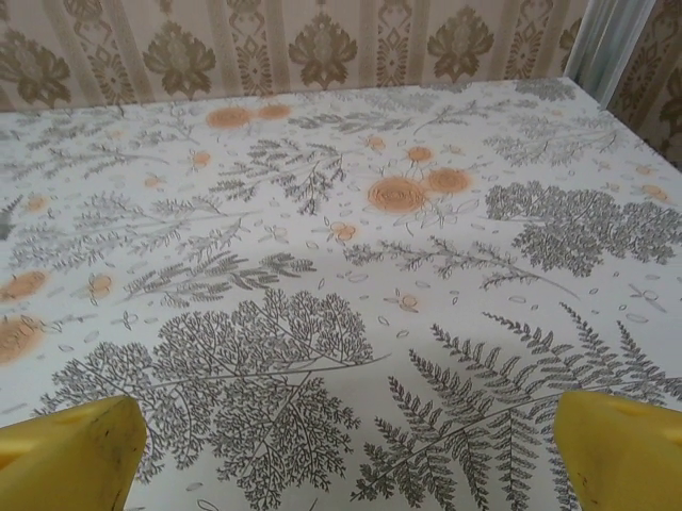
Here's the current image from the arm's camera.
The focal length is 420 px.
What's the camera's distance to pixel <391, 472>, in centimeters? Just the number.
16.6
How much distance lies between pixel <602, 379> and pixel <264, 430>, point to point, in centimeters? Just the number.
15.6
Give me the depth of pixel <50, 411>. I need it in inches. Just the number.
7.3
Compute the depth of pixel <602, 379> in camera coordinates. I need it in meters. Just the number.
0.192
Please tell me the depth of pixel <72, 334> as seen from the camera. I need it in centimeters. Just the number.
21.4
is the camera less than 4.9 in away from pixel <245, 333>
no
